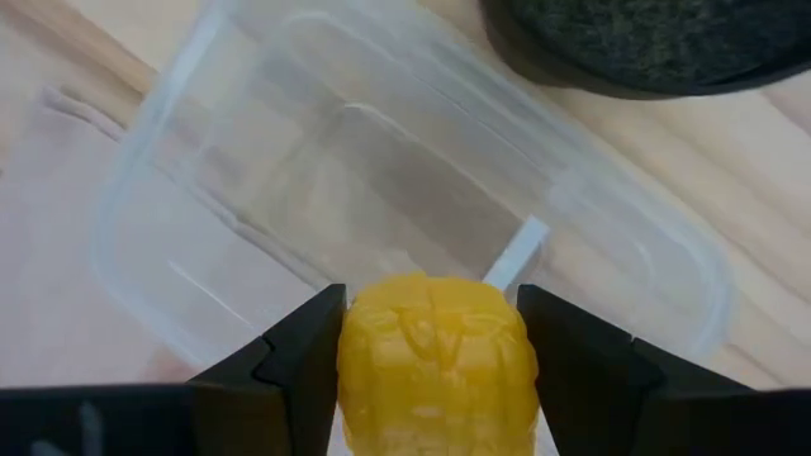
### How far apart are the fingertips and the yellow ribbed toy vegetable seen at (436, 341)? Reply in plain English.
Around 2.9 centimeters to the yellow ribbed toy vegetable seen at (436, 341).

